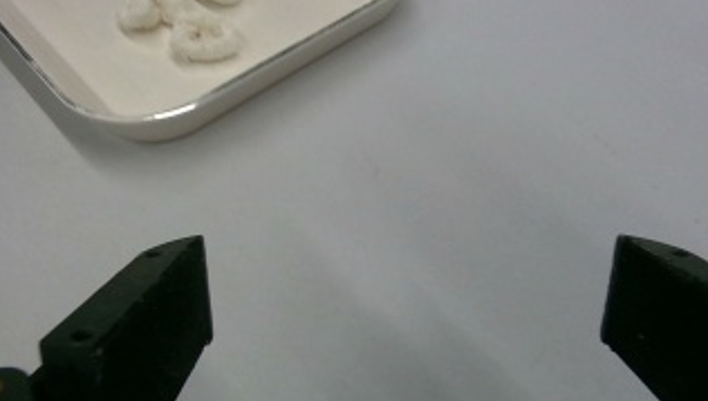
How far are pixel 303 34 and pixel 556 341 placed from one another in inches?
5.76

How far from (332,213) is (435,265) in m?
0.037

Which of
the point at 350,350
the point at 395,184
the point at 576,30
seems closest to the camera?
the point at 350,350

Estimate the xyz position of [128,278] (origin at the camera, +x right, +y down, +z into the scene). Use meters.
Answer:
(-0.035, 0.012, 0.075)

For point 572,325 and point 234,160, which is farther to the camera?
point 234,160

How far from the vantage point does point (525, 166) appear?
0.571 ft

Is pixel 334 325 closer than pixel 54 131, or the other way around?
pixel 334 325

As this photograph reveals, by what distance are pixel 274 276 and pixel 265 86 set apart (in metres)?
0.073

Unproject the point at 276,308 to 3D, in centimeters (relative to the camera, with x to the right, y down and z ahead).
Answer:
(-2.2, 3.1, 13.9)

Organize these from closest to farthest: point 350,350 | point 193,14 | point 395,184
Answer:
1. point 350,350
2. point 395,184
3. point 193,14

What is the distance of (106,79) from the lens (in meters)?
0.179

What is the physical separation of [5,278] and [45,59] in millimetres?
86

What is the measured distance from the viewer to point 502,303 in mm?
145

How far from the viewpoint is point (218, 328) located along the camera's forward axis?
13.4 centimetres

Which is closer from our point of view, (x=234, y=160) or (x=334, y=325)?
(x=334, y=325)

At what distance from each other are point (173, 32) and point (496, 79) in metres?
0.126

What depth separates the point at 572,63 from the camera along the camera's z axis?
206 millimetres

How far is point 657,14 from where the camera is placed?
0.750 feet

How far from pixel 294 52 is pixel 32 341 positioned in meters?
0.118

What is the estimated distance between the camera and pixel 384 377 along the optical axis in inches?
5.13

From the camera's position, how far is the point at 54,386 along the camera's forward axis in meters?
0.060

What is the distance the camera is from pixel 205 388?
0.125 meters

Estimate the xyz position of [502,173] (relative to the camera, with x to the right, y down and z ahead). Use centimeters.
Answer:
(5.3, -0.9, 17.2)
